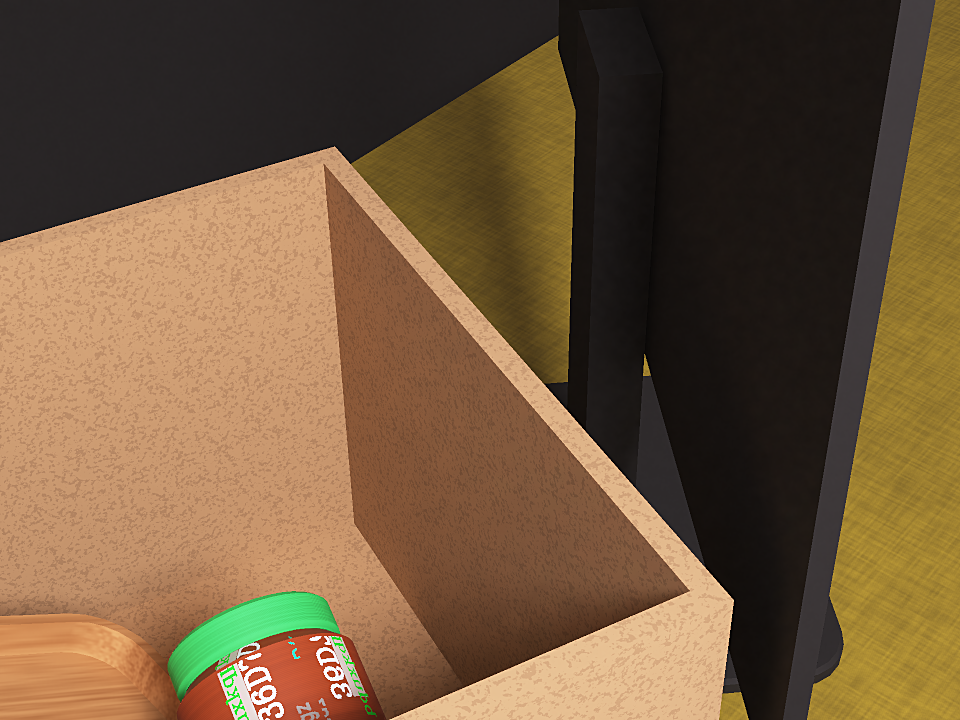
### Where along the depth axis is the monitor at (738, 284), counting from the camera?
21.7 inches.

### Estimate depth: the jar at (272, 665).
22.1 inches.

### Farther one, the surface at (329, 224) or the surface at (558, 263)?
The surface at (558, 263).

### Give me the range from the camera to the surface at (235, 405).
30.0 inches.

